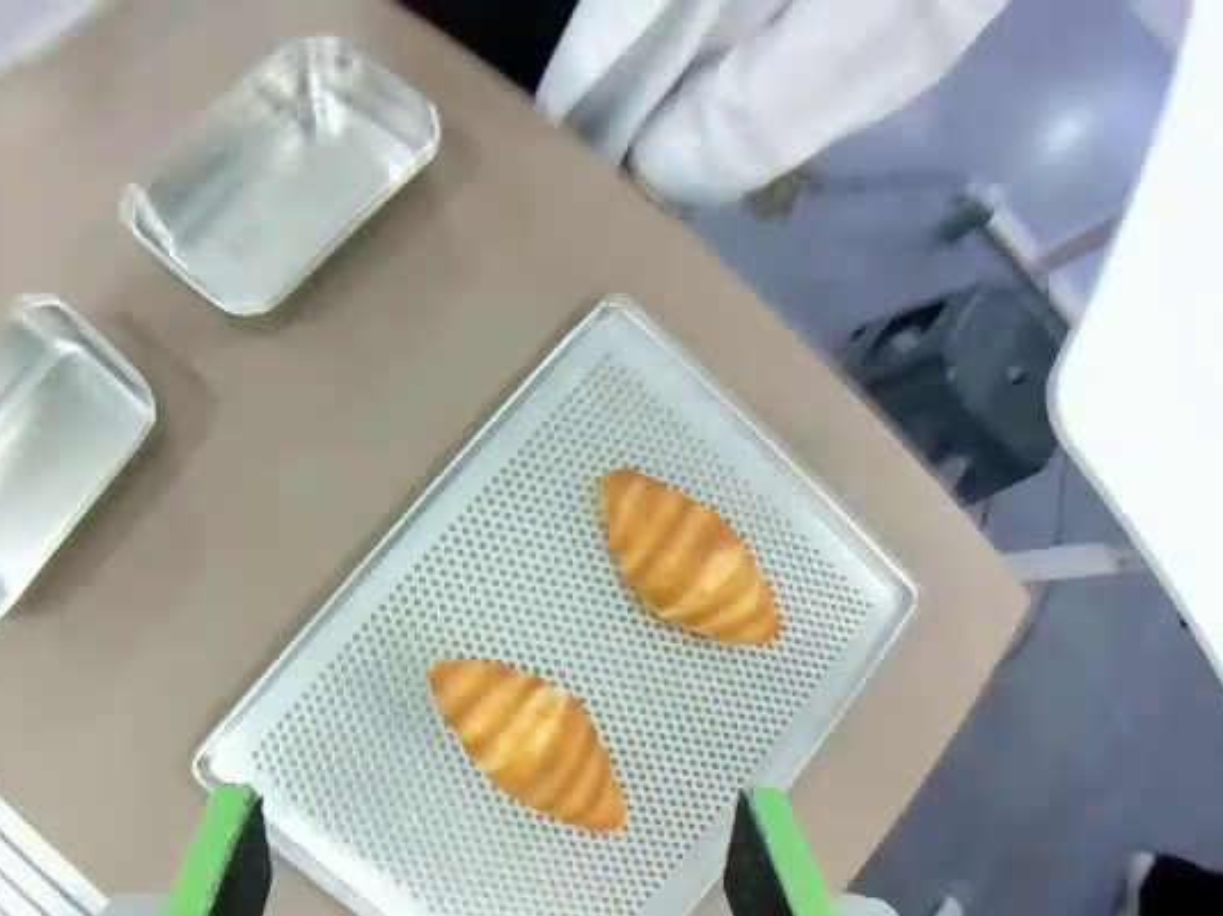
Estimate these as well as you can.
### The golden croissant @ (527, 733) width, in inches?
2.6 inches, roughly.

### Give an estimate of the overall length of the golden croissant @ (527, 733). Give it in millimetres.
About 140 millimetres.

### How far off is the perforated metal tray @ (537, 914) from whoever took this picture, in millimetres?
503 millimetres from the camera.

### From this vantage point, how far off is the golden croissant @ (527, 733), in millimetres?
Depth: 464 millimetres.

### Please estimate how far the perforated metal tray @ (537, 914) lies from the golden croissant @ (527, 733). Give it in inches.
About 5.3 inches apart.

